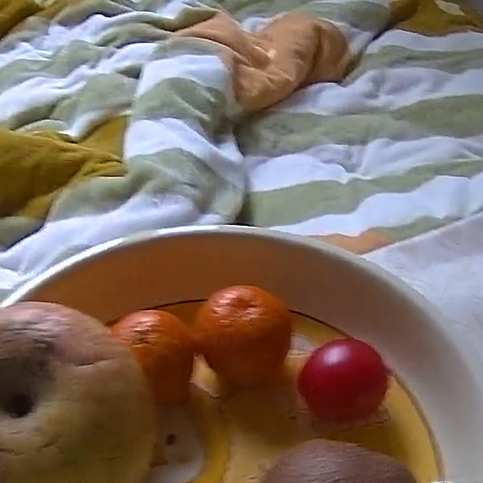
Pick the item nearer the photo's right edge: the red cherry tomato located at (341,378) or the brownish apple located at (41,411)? The red cherry tomato
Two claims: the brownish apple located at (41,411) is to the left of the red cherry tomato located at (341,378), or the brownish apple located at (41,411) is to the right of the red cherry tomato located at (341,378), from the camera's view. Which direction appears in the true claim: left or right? Left
